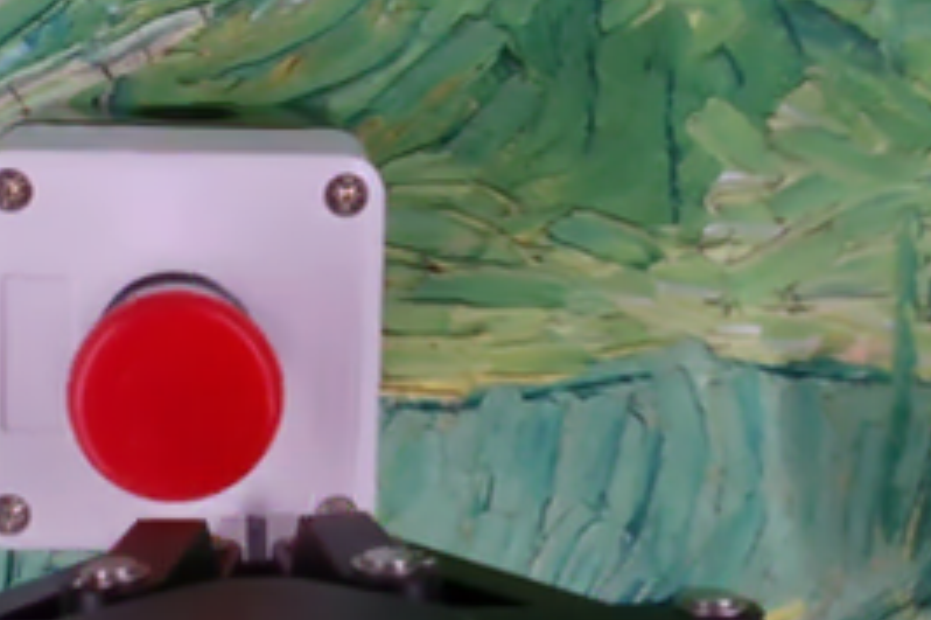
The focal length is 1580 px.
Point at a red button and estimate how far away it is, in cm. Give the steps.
Position in the image: (173, 376)
Edges: (71, 394), (281, 394)
Span in the image = 281 − 71 = 210 px
Physical span ≈ 3.4 cm
Depth = focal length × physical span ÷ span in the image = 1580 × 3.4 ÷ 210 = 25.6 cm
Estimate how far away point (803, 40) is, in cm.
34.1
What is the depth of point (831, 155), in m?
0.345
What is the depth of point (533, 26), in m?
0.339
